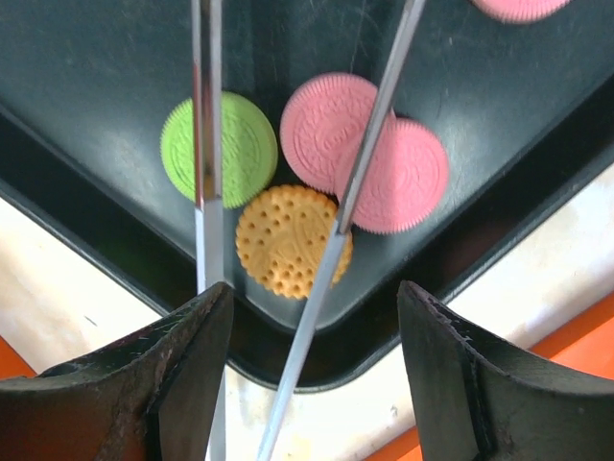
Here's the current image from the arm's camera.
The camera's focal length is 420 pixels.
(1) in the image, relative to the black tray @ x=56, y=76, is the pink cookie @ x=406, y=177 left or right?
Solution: right
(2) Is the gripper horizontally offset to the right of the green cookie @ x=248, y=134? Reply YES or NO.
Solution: YES
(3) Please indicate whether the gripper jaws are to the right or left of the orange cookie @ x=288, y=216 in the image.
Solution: right
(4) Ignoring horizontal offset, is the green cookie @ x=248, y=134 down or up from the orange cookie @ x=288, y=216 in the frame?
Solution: up
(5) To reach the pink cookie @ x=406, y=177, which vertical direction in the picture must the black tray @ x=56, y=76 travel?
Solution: down
